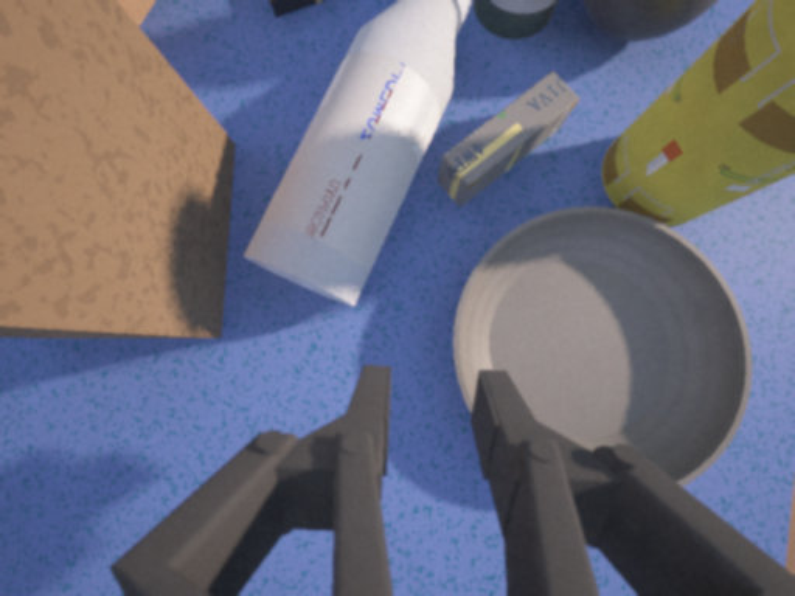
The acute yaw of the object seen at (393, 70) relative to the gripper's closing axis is 69°.
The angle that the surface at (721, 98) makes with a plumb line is 0°.
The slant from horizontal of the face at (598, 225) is 56°.
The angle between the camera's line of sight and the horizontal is 82°.
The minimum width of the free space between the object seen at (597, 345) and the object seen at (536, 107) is 0.026 metres.
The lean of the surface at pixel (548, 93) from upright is 90°.
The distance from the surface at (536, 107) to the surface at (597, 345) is 0.111 metres.
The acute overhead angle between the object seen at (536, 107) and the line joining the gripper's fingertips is 41°.
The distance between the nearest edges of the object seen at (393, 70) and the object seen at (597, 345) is 0.039 metres.
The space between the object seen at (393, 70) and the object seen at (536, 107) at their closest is 0.008 metres.
